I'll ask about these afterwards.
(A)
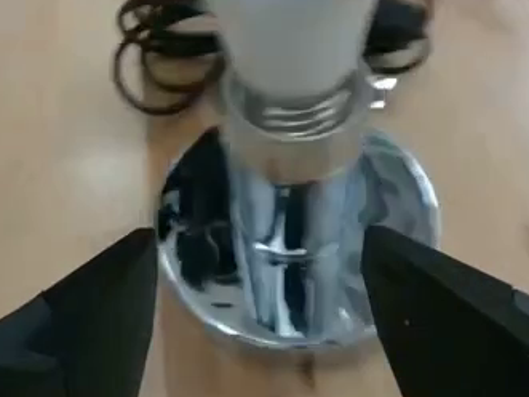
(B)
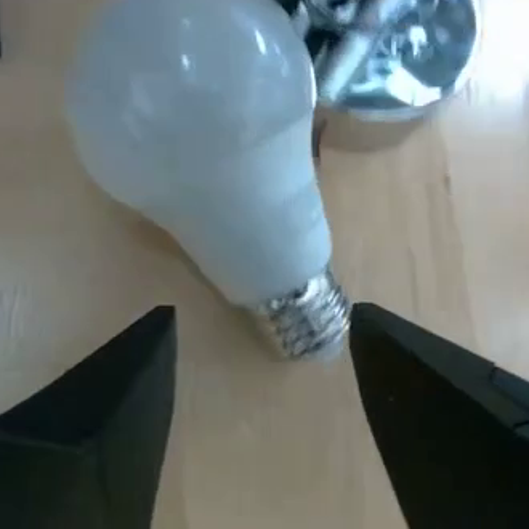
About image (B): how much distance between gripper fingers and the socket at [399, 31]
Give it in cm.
11.0 cm
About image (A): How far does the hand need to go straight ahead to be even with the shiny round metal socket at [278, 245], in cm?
5.0 cm
